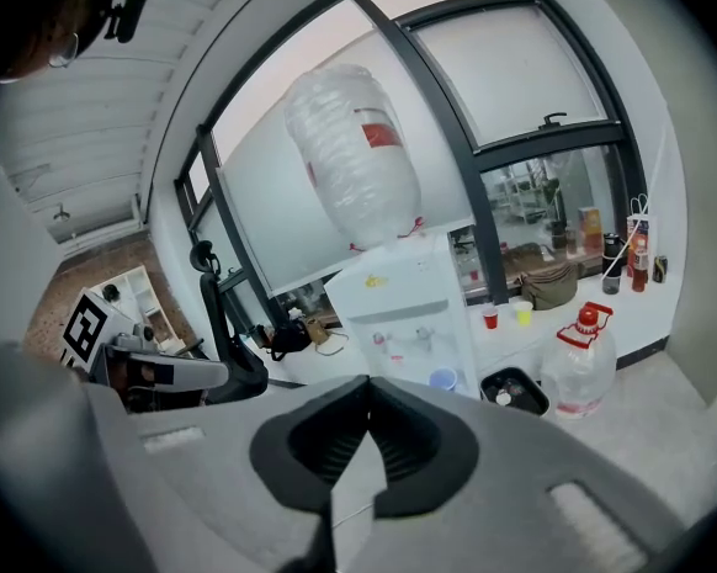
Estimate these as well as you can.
Could you check which is nearer to the camera, pixel column 303, row 304 or pixel column 410, row 163?
pixel column 410, row 163
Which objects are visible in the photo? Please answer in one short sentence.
A water dispenser with a large bottle on top, cups, a clear jug, a black tray, drink bottles, a bag, a chair and windows are visible.
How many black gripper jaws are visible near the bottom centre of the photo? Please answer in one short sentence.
There are two black gripper jaws.
Can you tell how far the cup located at column 442, row 380 is from the camera?
1.4 feet
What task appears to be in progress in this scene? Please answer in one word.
Dispensing
camera to pixel column 325, row 307 distance pls
5.0 feet
Next: pixel column 312, row 272 or pixel column 367, row 189, which is closer to the camera?
pixel column 367, row 189
